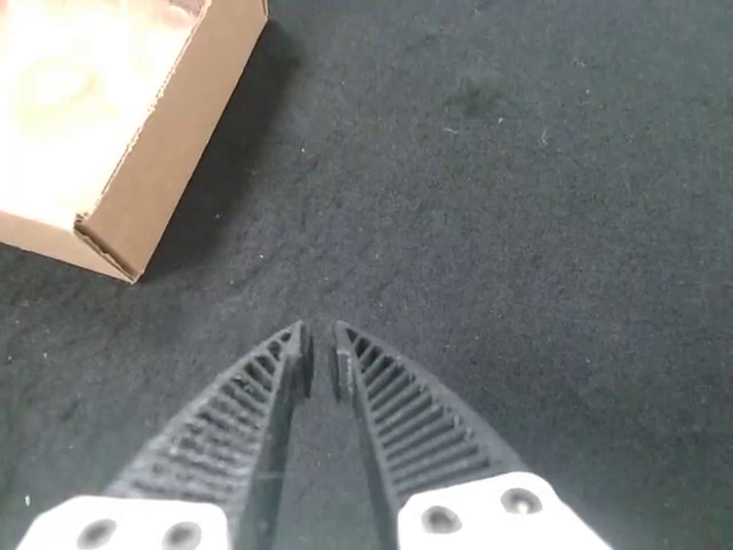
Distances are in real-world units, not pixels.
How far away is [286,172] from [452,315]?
0.098 m

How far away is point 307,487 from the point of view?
186mm

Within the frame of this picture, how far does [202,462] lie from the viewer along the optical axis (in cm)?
8.9

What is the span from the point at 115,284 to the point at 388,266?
0.115 meters

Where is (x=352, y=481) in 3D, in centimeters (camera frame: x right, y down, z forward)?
(-0.3, 7.6, 18.7)

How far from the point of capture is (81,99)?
0.240 metres

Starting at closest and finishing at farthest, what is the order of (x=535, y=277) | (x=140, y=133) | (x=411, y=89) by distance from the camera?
(x=140, y=133) < (x=535, y=277) < (x=411, y=89)

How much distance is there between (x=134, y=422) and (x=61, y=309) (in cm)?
5.8

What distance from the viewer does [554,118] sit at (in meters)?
0.243

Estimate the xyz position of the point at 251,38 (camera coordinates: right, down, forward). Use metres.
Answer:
(-0.052, -0.112, 0.252)

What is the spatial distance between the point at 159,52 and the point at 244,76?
0.041 metres

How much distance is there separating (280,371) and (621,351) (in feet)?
0.487

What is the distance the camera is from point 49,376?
20.3 centimetres

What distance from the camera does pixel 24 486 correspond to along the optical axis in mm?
188

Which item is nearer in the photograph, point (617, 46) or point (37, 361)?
point (37, 361)

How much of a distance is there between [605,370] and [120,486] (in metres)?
0.175

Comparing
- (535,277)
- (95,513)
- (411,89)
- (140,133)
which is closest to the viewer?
(95,513)

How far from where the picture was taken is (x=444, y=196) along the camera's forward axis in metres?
0.229

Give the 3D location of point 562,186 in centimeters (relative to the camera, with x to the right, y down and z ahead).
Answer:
(9.0, -3.7, 23.0)

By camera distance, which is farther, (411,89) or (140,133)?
(411,89)

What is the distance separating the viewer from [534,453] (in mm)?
189

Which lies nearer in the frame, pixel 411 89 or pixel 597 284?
pixel 597 284

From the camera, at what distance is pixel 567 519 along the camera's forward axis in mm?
77
